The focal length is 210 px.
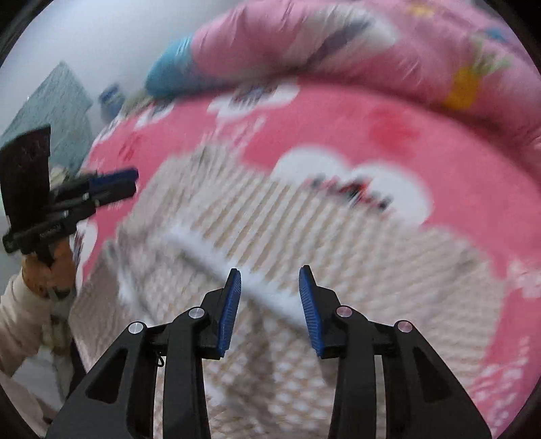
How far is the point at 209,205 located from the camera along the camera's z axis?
0.681ft

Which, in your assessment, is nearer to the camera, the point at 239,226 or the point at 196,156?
the point at 239,226

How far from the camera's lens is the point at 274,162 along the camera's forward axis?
282 mm

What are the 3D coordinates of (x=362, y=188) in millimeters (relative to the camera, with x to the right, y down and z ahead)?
(109, -41, 222)

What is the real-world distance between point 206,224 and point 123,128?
835 millimetres

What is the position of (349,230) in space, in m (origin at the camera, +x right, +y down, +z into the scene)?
(0.064, 0.006, 0.157)

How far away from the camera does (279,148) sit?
0.296m

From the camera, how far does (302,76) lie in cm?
43.7

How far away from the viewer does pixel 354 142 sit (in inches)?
10.47

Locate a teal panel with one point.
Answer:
[57, 105]

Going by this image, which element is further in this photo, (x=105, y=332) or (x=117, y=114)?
(x=117, y=114)

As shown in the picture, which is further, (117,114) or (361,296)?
(117,114)

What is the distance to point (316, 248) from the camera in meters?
0.156

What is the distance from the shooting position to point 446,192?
0.185m

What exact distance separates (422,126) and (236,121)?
353 millimetres

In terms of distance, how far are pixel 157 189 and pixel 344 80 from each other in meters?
0.451

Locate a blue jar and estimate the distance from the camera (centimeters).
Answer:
(110, 100), 130.7 centimeters

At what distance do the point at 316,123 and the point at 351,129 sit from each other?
59mm

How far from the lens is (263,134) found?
1.078 feet
